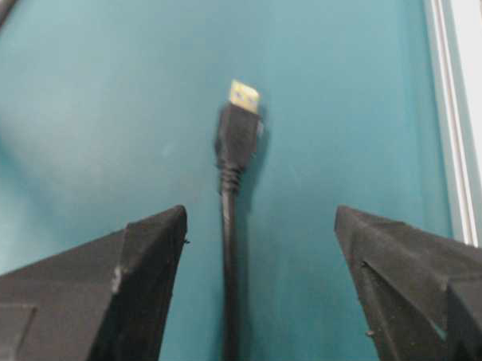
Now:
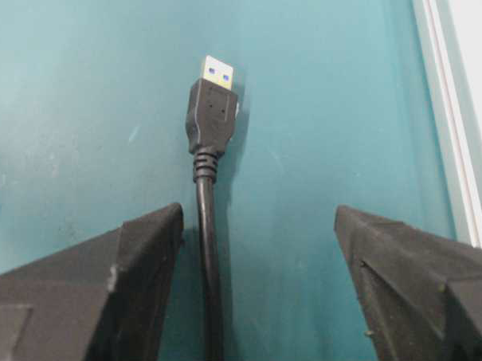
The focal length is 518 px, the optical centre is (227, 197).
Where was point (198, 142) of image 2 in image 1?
moved
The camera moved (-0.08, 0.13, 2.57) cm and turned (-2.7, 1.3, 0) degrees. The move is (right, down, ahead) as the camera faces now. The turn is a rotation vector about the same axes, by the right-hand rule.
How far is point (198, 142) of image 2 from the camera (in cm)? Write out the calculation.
Match in image 1: it moved, so can't triangulate
Depth ≈ 15.1 cm
